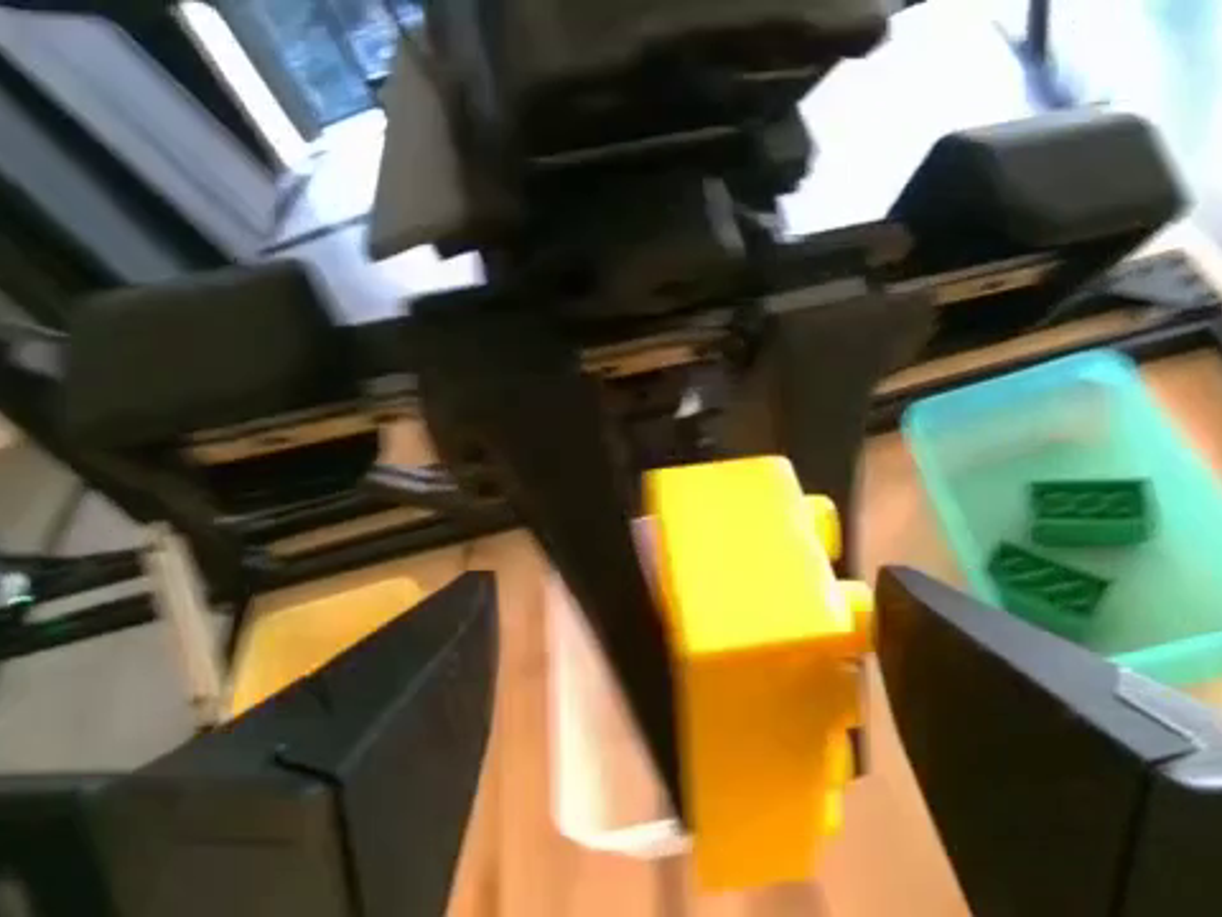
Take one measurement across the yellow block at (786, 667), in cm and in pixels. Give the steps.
Physical span ≈ 2.4 cm
Opposite edges: (677, 681), (859, 658)
Span in pixels = √((859 − 677)² + (681 − 658)²) = 183 px
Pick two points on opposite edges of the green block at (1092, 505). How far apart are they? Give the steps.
Physical span ≈ 3.8 cm
Opposite edges: (1092, 480), (1092, 546)
Span in pixels = 546 − 480 = 66 px
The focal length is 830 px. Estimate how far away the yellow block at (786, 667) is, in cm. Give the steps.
Distance = focal length × physical span ÷ span in pixels = 830 × 2.4 ÷ 183 = 10.9 cm
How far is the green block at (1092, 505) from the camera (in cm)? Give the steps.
Distance = focal length × physical span ÷ span in pixels = 830 × 3.8 ÷ 66 = 47.8 cm
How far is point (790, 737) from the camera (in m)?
0.118
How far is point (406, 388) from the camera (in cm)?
13.5
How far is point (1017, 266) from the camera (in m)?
0.145
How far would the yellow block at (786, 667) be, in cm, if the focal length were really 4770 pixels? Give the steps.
Distance = focal length × physical span ÷ span in pixels = 4770 × 2.4 ÷ 183 = 62.6 cm
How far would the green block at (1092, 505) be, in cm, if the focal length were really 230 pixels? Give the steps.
Distance = focal length × physical span ÷ span in pixels = 230 × 3.8 ÷ 66 = 13.2 cm
